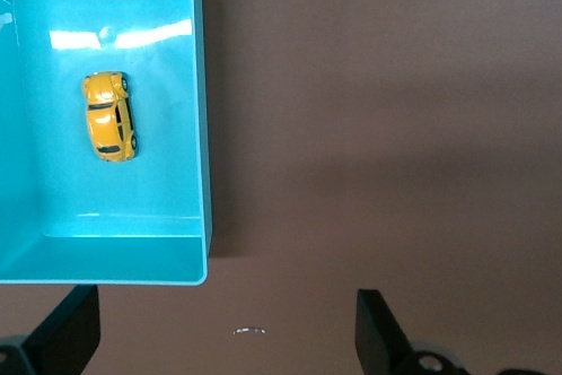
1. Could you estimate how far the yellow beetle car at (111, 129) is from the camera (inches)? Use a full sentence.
The yellow beetle car at (111, 129) has a depth from the camera of 19.4 in.
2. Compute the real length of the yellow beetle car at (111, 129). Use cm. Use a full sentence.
The object referred to as the yellow beetle car at (111, 129) is roughly 10.2 cm long.
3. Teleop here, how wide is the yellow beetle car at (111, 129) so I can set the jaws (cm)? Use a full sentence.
From the image, the width of the yellow beetle car at (111, 129) is estimated at 4.7 cm.
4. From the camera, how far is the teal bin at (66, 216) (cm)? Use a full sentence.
The distance between the lens and the teal bin at (66, 216) is 55.4 cm.
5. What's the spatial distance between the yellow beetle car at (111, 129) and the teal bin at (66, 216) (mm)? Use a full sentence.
The yellow beetle car at (111, 129) and the teal bin at (66, 216) sit about 147 mm from each other.
